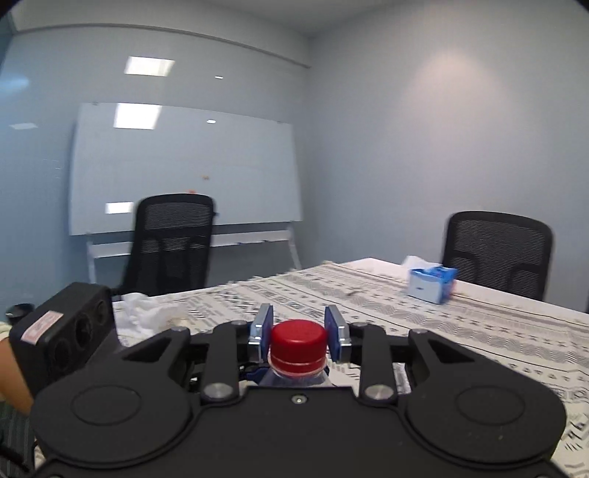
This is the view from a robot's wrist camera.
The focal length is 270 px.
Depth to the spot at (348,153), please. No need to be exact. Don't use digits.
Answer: Two hundred seven centimetres.
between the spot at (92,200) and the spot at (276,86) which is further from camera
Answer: The spot at (276,86).
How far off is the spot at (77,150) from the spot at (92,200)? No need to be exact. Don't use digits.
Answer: Thirty-six centimetres.
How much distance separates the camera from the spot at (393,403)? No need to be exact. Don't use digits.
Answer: Six centimetres.
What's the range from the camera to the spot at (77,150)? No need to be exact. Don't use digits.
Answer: One hundred twenty-five centimetres.
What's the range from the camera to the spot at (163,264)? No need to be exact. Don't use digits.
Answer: One hundred three centimetres.
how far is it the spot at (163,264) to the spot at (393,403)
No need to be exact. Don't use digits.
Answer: One hundred twelve centimetres.
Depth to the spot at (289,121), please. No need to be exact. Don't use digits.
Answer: Two hundred twenty-nine centimetres.
